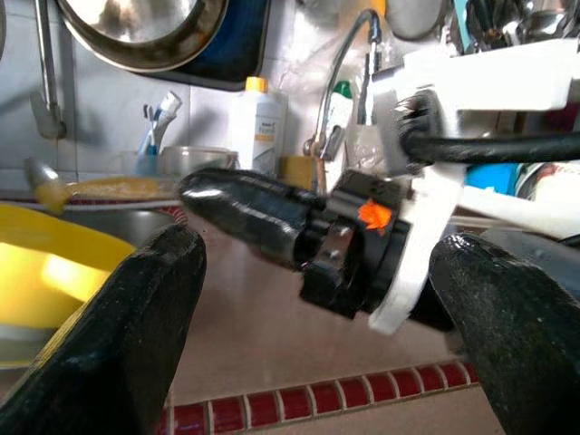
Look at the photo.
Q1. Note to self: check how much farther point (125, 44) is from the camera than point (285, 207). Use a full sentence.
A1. Seen from the camera, point (125, 44) lies further off than point (285, 207) by about 42.6 cm.

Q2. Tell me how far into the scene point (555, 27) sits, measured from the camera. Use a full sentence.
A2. In camera coordinates, point (555, 27) has a depth of 56.0 cm.

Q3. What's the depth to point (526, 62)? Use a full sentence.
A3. In this image, the depth of point (526, 62) is roughly 57.9 cm.

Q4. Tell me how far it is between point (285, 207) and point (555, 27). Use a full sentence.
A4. As the crow flies, point (285, 207) to point (555, 27) is 64.6 cm.

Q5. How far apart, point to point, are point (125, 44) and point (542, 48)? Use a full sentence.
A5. The vector from point (125, 44) to point (542, 48) has a length of 65.0 cm.

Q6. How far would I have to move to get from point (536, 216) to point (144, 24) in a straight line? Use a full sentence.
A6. The straight-line distance between point (536, 216) and point (144, 24) is 67.2 cm.

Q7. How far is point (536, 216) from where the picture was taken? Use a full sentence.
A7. The scene depth at point (536, 216) is 54.2 cm.

